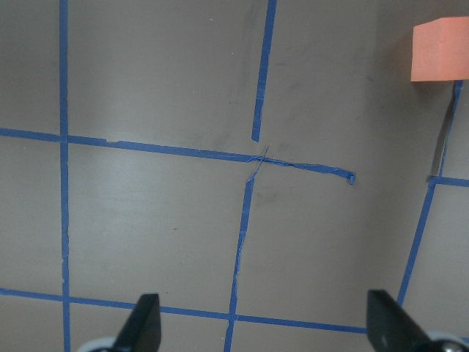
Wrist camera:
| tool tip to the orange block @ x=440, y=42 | 34.3 centimetres |
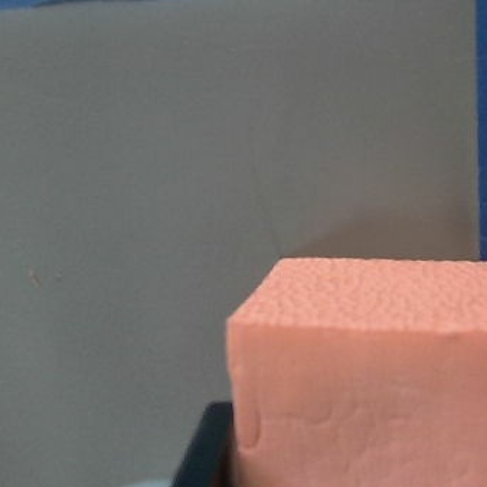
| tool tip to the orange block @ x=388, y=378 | 4.5 centimetres |
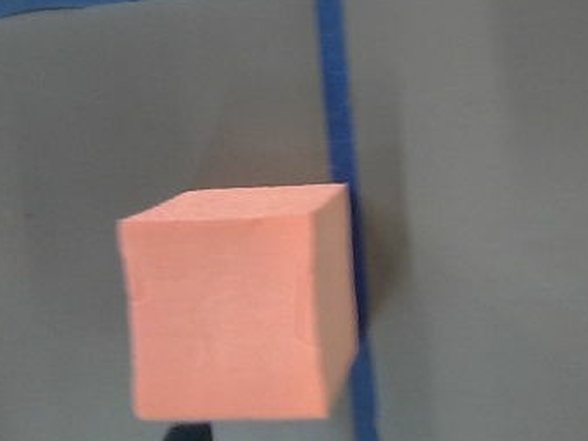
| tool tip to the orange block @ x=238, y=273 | 9.6 centimetres |
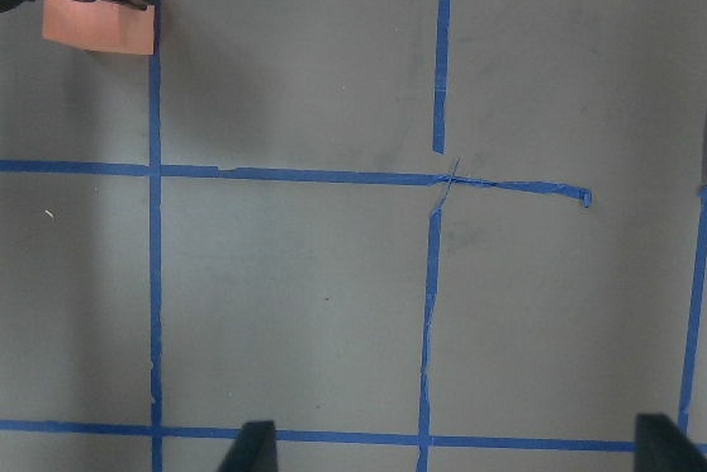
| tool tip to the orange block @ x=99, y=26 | 41.9 centimetres |
